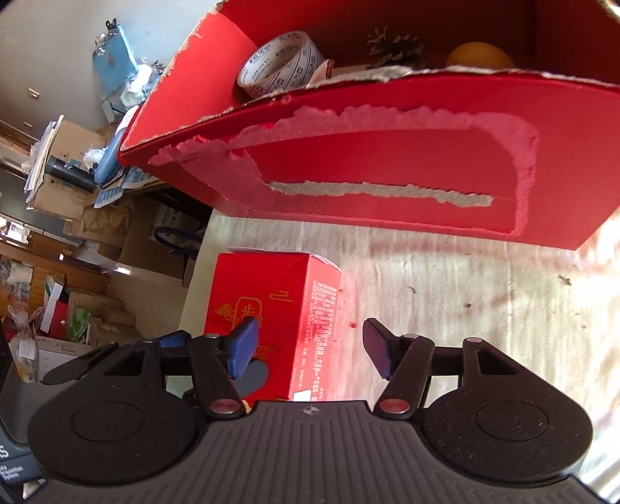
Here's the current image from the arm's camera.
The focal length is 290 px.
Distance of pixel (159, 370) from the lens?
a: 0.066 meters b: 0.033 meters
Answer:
a: 0.066 meters
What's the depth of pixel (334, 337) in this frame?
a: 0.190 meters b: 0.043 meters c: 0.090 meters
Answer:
a: 0.190 meters
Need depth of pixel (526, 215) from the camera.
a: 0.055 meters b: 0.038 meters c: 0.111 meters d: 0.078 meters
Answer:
c: 0.111 meters
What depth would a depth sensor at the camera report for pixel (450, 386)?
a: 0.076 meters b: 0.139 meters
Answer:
b: 0.139 meters
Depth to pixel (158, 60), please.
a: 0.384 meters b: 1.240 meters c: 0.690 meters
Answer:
c: 0.690 meters
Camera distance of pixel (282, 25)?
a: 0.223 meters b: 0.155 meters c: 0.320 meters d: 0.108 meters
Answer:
a: 0.223 meters
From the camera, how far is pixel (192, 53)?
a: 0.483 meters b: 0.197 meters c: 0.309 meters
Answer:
b: 0.197 meters
